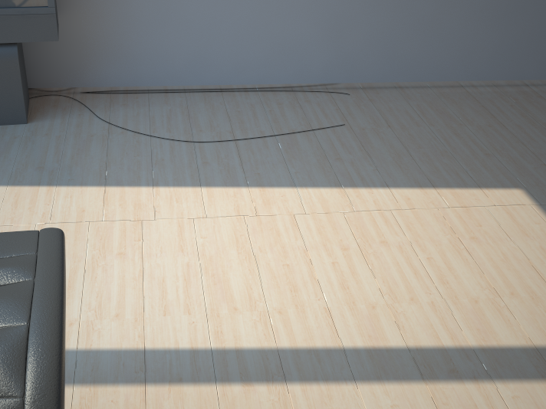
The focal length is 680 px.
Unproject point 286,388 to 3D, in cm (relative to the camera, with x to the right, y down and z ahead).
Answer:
(5, 65, 241)

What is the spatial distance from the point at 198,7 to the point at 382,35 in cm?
127

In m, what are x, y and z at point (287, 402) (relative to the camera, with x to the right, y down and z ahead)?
(0.05, 0.69, 2.35)

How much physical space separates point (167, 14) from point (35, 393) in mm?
3346

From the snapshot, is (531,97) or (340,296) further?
(531,97)

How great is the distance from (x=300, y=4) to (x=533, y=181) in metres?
1.83

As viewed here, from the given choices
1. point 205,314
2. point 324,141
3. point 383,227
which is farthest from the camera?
point 324,141

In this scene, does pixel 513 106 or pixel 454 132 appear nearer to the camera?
pixel 454 132

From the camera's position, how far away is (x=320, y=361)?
2539 mm

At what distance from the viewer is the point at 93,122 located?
4.14m

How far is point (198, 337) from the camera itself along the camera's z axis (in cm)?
260

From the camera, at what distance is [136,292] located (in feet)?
9.18

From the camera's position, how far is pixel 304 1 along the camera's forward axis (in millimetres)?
4476

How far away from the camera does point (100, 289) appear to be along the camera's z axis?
110 inches

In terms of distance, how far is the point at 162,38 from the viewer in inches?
174

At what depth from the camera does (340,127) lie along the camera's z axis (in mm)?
4297

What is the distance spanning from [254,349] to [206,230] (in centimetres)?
82

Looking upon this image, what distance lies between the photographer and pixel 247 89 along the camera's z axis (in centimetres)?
473

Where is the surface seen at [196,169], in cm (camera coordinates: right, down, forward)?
(-42, -19, 372)

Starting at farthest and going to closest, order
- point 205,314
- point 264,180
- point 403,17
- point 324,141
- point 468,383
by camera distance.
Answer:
point 403,17
point 324,141
point 264,180
point 205,314
point 468,383

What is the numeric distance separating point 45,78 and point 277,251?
2.27m

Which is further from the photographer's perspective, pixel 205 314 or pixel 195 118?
pixel 195 118

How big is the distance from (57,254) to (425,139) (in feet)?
9.49
